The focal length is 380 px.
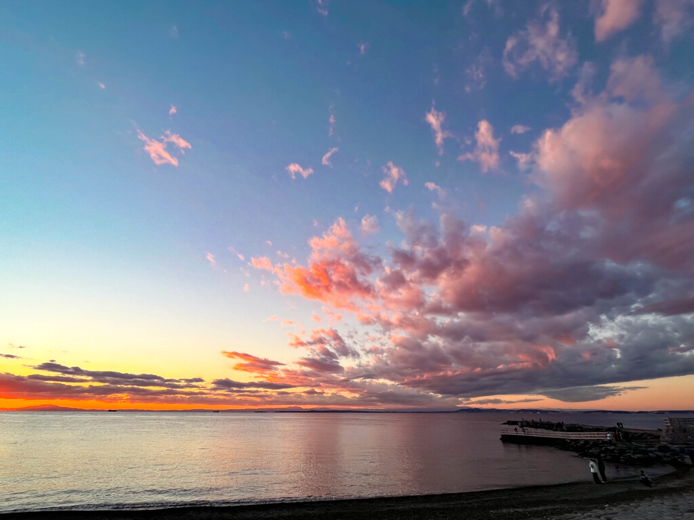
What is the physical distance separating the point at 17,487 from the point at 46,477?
16.0ft

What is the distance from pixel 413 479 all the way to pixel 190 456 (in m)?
36.5

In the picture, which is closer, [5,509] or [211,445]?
[5,509]

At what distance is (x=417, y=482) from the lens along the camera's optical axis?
36469 mm

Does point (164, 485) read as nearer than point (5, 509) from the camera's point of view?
No

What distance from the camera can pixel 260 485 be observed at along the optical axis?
116 feet

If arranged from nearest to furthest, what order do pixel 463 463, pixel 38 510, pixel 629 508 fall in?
1. pixel 629 508
2. pixel 38 510
3. pixel 463 463

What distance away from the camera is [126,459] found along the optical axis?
52.2 metres

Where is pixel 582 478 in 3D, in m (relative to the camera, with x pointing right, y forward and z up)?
(23.59, 37.75, -21.90)

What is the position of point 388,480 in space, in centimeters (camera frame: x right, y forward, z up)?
(415, 3753, -2197)

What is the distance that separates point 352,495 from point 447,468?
1923 centimetres

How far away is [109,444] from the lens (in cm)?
7438

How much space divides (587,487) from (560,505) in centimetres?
868

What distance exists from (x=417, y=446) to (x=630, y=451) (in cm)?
3537

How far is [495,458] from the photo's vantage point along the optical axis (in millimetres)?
55594

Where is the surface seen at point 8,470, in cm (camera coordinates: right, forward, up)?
(-3784, 4212, -2360)

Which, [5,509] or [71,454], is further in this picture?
[71,454]

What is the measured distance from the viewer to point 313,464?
158ft

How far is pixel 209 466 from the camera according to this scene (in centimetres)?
4622

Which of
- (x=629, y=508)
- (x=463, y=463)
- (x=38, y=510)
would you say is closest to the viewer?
(x=629, y=508)

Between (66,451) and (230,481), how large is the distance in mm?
43622

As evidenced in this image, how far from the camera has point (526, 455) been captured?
192 feet

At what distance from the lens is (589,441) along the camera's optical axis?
65.1 metres
